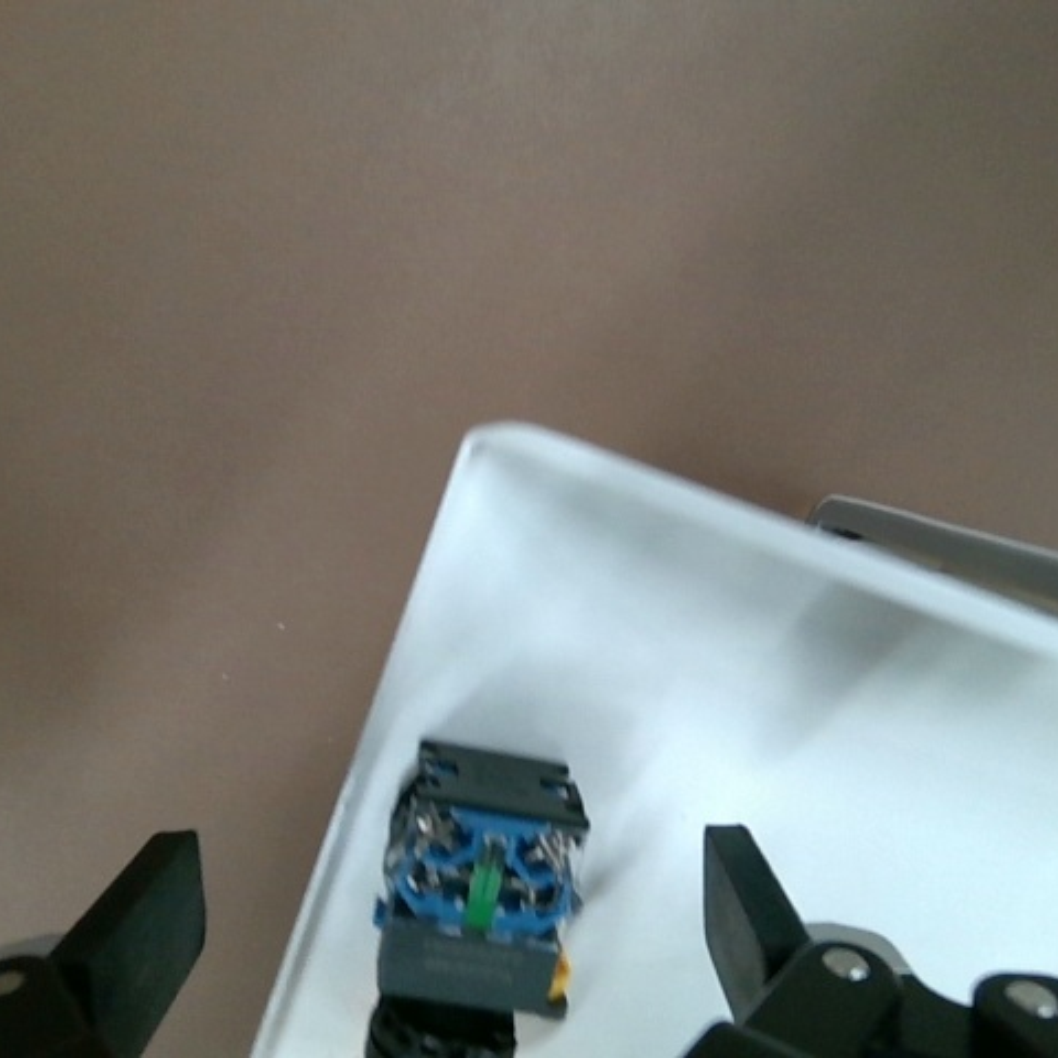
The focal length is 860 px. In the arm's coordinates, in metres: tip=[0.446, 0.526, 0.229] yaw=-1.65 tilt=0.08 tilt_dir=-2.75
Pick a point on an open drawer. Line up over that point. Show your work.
Open drawer: pixel (790, 726)
Going straight down, the gripper lands at: (454, 842)
Error right in the picture ≈ 0.072 m
Error up in the picture ≈ 0.013 m
Picture right, in the arm's axes = (cos(yaw), sin(yaw)) = (cos(-1.65), sin(-1.65)) = (-0.079, -0.997)
Picture up, in the arm's axes = (-sin(yaw), cos(yaw)) = (0.997, -0.079)
Move = error right · picture right + error up · picture up = 0.072 · (-0.079, -0.997) + 0.013 · (0.997, -0.079) = (0.007, -0.073) m
Goal = tip + move = (0.446, 0.526) + (0.007, -0.073) = (0.453, 0.453) m
Distance to move = √(0.007² + (-0.073)²) = 0.073 m
Lined up before moving (within 0.02 m)? 0.073 ≥ 0.02, so no
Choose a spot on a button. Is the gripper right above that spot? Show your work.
Button: pixel (479, 882)
Going straight down, the gripper lands at: (454, 842)
Error right in the picture ≈ 0.004 m
Error up in the picture ≈ -0.004 m
Picture right, in the arm's axes = (cos(yaw), sin(yaw)) = (cos(-1.65), sin(-1.65)) = (-0.079, -0.997)
Picture up, in the arm's axes = (-sin(yaw), cos(yaw)) = (0.997, -0.079)
Move = error right · picture right + error up · picture up = 0.004 · (-0.079, -0.997) + (-0.004) · (0.997, -0.079) = (-0.004, -0.004) m
Goal = tip + move = (0.446, 0.526) + (-0.004, -0.004) = (0.442, 0.522) m
Distance to move = √((-0.004)² + (-0.004)²) = 0.006 m
Lined up (within 0.02 m)? 0.006 < 0.02, so yes
